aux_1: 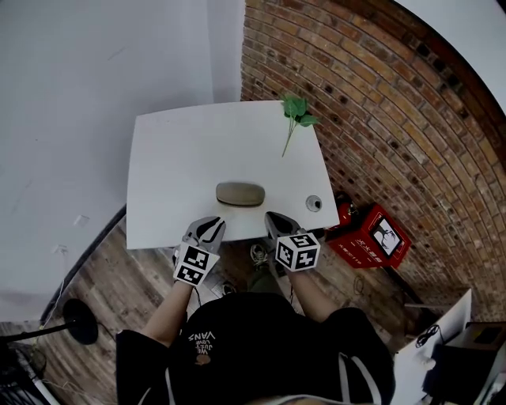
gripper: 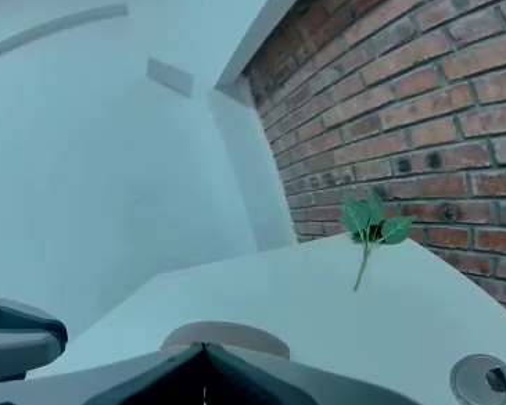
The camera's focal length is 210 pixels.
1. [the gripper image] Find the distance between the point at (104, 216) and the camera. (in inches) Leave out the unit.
27.0
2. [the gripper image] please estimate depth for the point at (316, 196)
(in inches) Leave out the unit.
30.9
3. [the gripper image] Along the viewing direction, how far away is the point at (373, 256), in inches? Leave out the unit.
16.6
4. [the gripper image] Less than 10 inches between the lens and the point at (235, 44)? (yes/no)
no
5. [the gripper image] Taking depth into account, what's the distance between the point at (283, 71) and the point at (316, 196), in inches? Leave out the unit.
18.0
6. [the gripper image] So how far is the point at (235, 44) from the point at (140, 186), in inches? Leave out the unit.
24.6
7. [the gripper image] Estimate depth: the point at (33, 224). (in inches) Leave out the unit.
21.2
